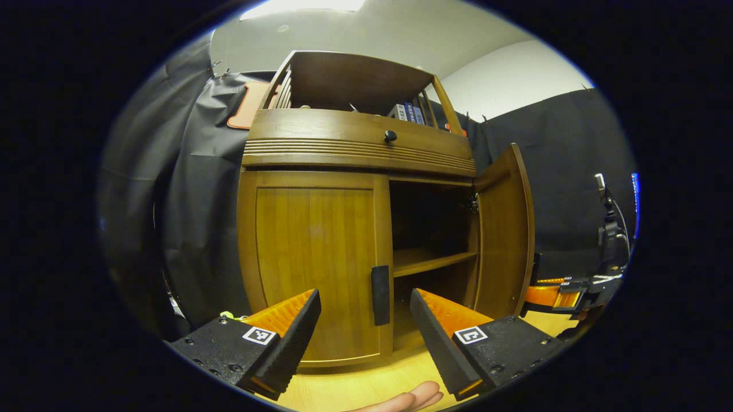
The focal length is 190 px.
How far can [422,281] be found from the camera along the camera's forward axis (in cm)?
68.5

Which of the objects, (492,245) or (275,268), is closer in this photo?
(275,268)

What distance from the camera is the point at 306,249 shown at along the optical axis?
10.67 inches

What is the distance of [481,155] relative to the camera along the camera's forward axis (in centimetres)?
101.8

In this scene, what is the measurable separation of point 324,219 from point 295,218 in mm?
48

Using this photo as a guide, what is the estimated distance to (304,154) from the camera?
28.2 centimetres

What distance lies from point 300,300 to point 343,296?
182mm

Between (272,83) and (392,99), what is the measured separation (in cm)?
54.9

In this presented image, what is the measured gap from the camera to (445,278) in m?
0.55

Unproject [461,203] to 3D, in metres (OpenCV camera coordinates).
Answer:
(0.271, -0.016, 0.468)

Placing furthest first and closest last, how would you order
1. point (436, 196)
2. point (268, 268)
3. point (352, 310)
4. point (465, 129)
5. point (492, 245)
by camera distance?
point (465, 129) → point (436, 196) → point (492, 245) → point (352, 310) → point (268, 268)

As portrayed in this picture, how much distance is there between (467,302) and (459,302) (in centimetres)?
3.8

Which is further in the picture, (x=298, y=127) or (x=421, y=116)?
(x=421, y=116)

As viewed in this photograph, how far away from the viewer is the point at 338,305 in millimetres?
273

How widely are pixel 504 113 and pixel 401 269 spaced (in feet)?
4.52

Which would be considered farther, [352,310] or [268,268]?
[352,310]

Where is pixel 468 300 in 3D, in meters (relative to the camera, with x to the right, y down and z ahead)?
(0.305, 0.307, 0.416)

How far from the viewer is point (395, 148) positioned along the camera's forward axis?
0.34 m

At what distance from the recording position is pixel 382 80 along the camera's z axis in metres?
0.56

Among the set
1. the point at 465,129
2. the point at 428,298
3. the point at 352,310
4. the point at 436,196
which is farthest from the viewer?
the point at 465,129

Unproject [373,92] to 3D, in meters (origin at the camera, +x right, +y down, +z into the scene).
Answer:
(0.032, -0.562, 0.630)

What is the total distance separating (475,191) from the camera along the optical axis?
41.6cm

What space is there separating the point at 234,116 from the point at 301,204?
646mm
